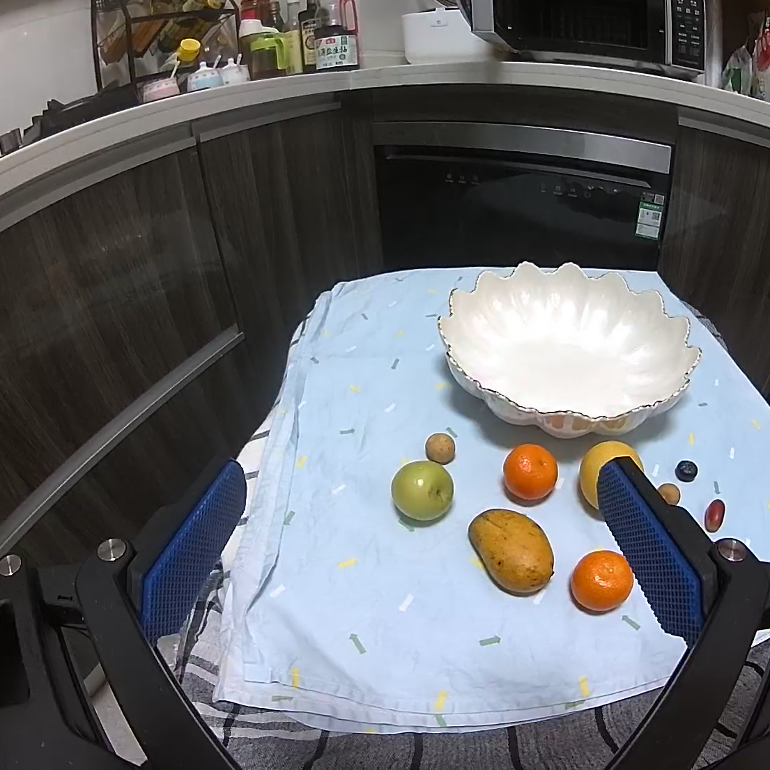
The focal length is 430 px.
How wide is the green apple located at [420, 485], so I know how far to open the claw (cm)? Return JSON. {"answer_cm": 4.8}
